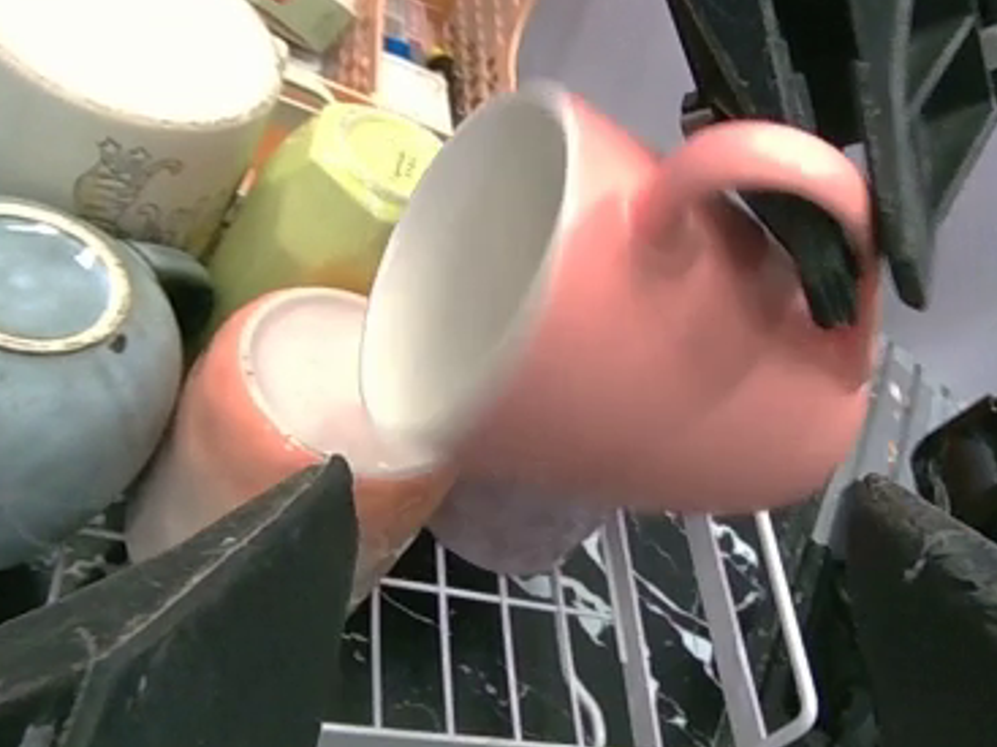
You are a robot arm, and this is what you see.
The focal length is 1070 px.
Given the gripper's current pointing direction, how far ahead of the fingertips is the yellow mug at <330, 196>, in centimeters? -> The approach-axis offset between the TCP and the yellow mug at <330, 196> is 18.0cm.
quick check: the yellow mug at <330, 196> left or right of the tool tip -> For alignment with the yellow mug at <330, 196>, the direction of travel is left.
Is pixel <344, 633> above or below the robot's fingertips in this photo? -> Pixel <344, 633> appears below the robot's fingertips in the photo.
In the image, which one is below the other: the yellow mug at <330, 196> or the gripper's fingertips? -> The gripper's fingertips appear below the yellow mug at <330, 196> in the image.
